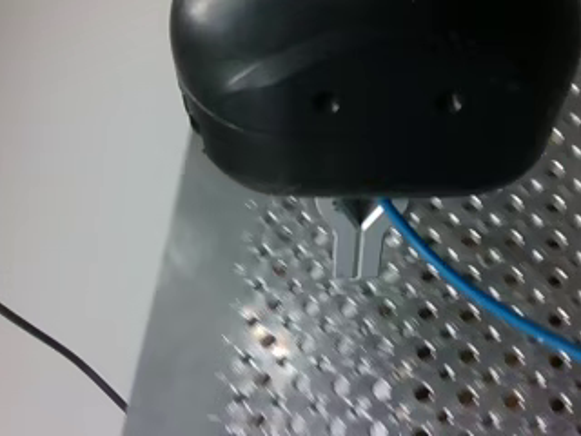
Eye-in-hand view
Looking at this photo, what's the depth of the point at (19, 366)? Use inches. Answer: Approximately 12.9 in.
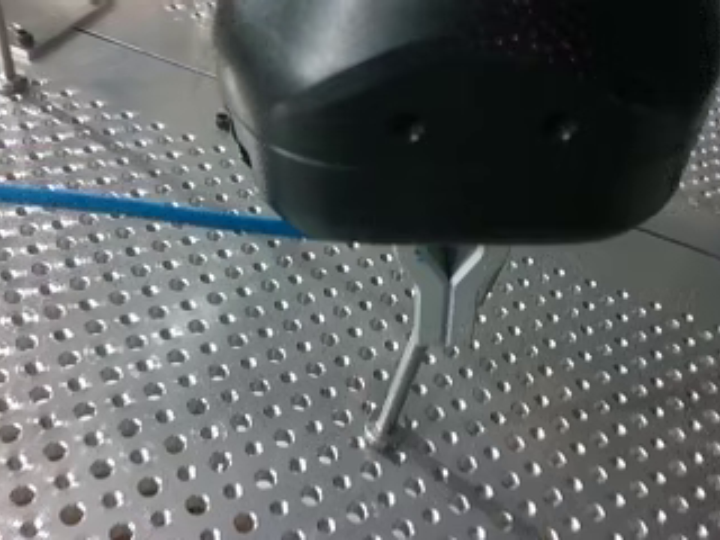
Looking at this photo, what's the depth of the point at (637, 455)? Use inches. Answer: Approximately 12.9 in.
